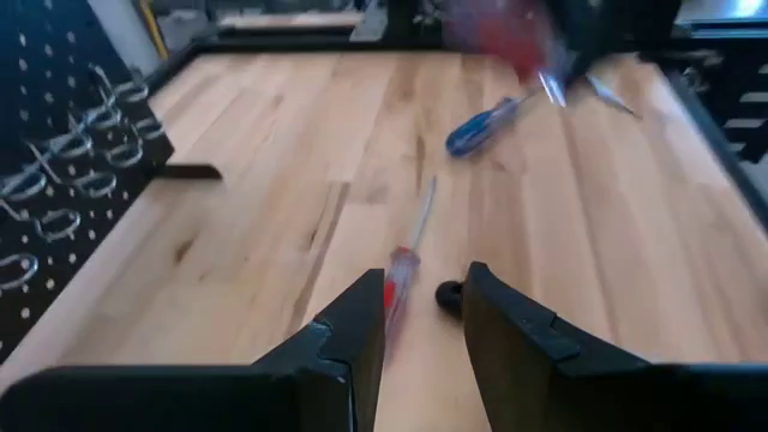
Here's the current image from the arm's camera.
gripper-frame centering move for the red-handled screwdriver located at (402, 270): 0.001 metres right, 0.086 metres down
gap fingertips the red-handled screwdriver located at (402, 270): 0.196 metres
